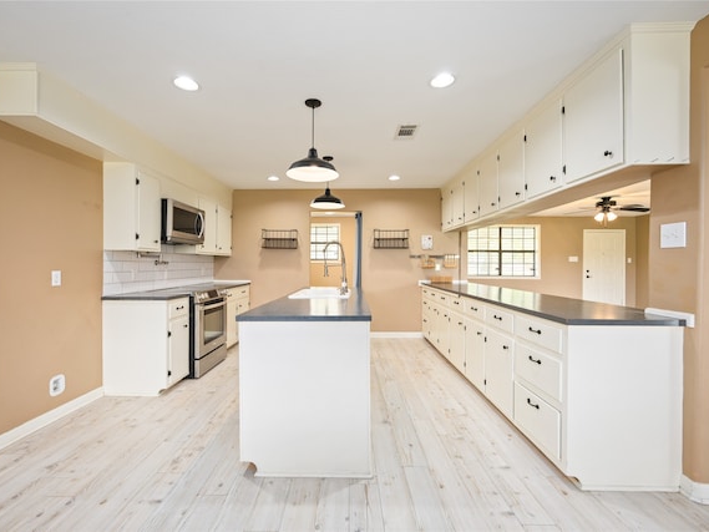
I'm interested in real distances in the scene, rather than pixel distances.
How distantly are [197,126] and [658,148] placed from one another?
3.30m

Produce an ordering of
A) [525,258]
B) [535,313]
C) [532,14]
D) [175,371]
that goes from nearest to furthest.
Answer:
[532,14], [535,313], [175,371], [525,258]

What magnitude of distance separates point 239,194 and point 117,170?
2.50 metres

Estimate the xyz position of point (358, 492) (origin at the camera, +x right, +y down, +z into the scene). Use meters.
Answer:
(0.02, 1.21, 1.80)

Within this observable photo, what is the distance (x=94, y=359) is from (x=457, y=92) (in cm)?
374

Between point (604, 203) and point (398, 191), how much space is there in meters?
2.89

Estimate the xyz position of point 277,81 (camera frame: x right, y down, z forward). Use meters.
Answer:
(-0.53, -1.25, 2.27)

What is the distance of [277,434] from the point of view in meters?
1.92

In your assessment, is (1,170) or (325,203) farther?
(325,203)

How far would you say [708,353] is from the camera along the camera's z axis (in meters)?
1.74

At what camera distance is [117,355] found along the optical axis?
3.02m

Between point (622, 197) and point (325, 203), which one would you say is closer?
point (325, 203)

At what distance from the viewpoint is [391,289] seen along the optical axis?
5.50 m

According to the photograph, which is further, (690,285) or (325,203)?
(325,203)

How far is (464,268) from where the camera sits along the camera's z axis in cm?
553

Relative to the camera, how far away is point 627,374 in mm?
1832

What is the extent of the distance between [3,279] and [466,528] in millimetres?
3116

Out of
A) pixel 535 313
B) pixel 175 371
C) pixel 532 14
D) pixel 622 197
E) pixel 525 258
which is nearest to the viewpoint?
pixel 532 14

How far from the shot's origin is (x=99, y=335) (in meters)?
2.97

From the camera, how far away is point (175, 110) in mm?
2678

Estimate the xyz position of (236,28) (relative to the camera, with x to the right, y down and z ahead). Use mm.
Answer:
(-628, -1256, 1752)

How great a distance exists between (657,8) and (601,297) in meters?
7.40

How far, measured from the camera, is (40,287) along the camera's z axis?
2.42 meters
